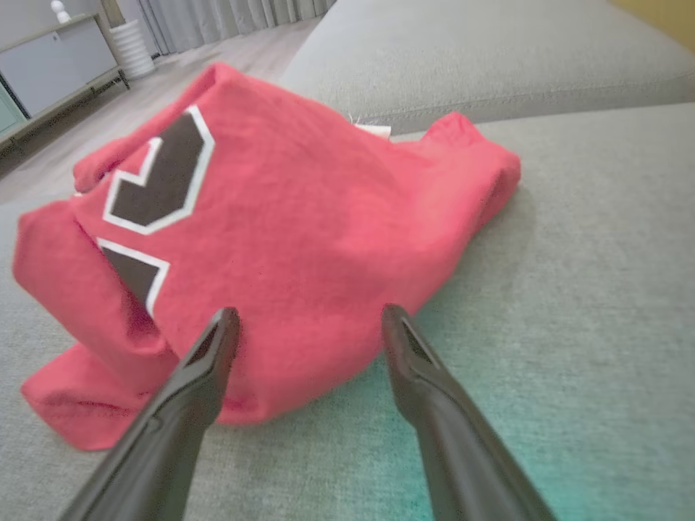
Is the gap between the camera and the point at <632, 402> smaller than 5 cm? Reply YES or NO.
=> NO
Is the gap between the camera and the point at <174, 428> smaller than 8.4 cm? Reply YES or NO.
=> YES
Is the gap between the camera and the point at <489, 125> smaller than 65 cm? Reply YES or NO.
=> YES
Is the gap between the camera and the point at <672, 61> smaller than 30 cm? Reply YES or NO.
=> NO
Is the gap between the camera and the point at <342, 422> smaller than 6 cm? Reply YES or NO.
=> NO
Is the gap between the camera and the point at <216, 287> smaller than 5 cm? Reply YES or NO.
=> NO
